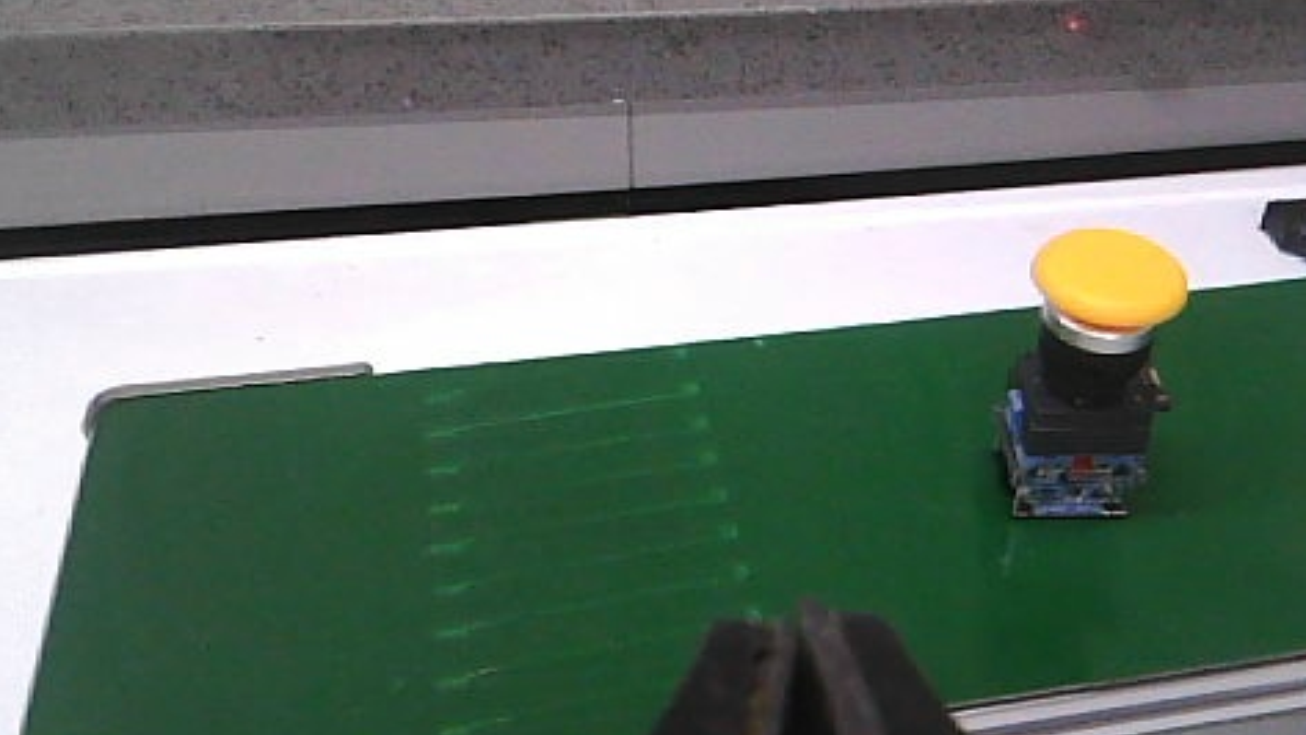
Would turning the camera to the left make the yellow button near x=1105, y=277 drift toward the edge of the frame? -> Yes.
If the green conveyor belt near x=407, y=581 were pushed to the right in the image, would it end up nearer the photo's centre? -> Yes.
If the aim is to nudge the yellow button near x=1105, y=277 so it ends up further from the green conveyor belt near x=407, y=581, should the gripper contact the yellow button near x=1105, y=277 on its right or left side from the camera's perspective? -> Left.
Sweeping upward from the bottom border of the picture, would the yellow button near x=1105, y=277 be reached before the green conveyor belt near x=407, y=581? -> No.
